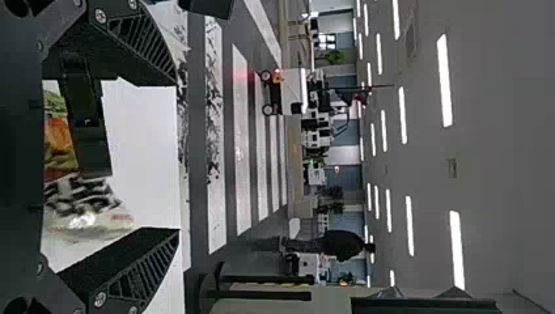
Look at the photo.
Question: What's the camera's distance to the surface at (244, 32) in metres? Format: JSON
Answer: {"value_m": 3.83}

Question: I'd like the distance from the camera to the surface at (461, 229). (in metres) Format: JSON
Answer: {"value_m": 3.60}

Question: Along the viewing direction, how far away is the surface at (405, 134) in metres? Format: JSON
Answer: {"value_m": 6.12}

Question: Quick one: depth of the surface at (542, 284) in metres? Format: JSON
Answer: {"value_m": 2.24}

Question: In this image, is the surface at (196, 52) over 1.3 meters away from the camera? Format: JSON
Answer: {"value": true}

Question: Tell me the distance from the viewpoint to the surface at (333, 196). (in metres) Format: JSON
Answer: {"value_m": 12.78}

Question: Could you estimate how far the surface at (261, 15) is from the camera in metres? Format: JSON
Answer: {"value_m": 4.83}

